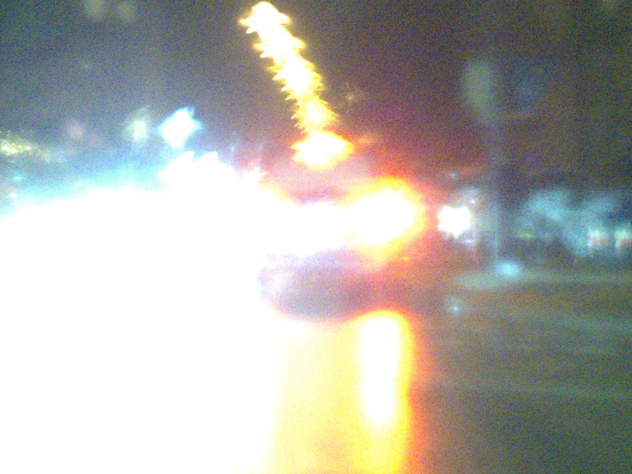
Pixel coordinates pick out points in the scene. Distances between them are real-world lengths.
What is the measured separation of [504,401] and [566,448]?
1.89 meters

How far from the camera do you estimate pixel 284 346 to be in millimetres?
23644

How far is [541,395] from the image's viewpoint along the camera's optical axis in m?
12.8

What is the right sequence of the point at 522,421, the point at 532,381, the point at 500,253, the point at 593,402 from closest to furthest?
1. the point at 522,421
2. the point at 593,402
3. the point at 532,381
4. the point at 500,253

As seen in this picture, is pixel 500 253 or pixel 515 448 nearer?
pixel 515 448

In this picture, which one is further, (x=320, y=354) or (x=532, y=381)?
(x=320, y=354)

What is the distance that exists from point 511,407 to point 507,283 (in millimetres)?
13634

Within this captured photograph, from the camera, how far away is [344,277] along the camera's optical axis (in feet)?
77.4

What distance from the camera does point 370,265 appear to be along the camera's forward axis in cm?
2357

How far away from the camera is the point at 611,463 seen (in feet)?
31.4

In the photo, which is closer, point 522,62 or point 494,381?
point 494,381

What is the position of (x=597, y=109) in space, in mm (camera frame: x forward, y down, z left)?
(58981, -4000, -8861)

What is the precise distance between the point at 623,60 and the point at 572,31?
726 centimetres

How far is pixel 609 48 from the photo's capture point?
52151mm

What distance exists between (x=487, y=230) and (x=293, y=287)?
7.31 meters

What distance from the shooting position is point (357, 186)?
77.4 ft

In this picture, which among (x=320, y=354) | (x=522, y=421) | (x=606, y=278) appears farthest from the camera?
(x=606, y=278)

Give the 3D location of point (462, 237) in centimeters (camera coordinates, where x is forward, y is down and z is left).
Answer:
(3102, 2, -242)

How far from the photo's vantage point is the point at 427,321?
30870 mm

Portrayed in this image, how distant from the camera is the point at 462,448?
998 centimetres

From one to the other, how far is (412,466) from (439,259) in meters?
21.4

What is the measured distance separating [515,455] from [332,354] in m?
13.8

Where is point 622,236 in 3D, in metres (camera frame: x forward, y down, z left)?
(28.60, -0.01, -4.67)
